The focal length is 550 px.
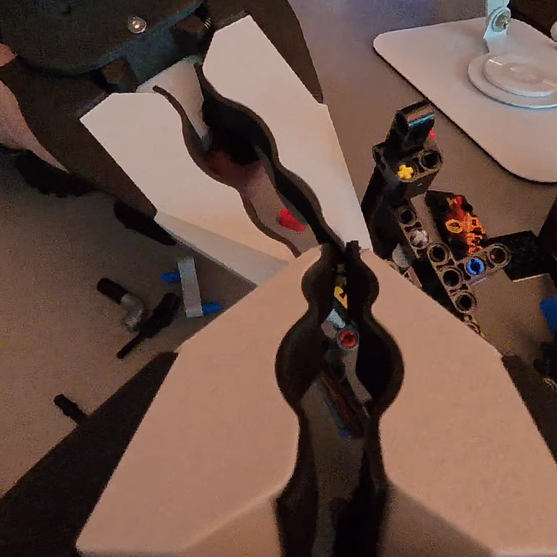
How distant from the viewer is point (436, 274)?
0.153 m

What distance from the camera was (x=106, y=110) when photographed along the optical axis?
18.0cm

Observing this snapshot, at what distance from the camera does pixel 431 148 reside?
15.3cm

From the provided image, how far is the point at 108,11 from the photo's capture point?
0.185m

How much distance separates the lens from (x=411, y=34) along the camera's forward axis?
48.1 centimetres

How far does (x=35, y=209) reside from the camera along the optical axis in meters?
0.325

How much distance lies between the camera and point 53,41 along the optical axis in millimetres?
183
